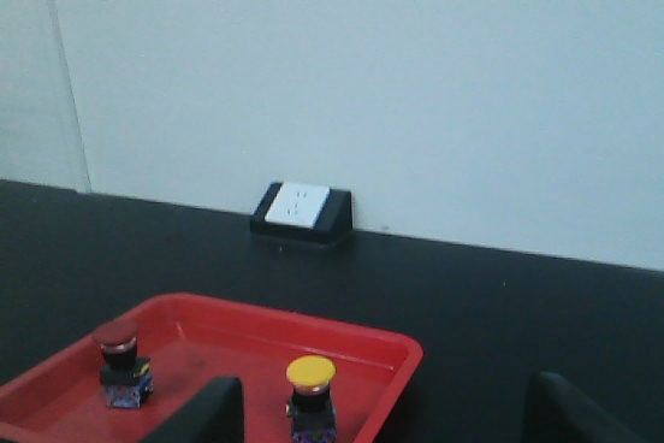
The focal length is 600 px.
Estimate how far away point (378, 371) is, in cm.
60.8
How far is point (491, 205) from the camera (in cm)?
91.0
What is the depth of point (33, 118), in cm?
118.5
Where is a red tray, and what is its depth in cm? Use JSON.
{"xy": [199, 337], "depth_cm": 67.1}
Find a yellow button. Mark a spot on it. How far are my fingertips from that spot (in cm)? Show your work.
Where the fingertips would meet: at (384, 418), depth ≈ 12.0 cm
Yellow button: at (310, 370), depth ≈ 47.3 cm
Forward = object depth - fingertip depth = 47.3 - 12.0 = 35.3 cm
Right of the fingertips ≈ -5.8 cm
Down from the fingertips ≈ 5.0 cm
Straight-line distance = sqrt(forward^2 + right^2 + down^2) = sqrt(35.3^2 + (-5.8)^2 + 5.0^2) = 36.1 cm
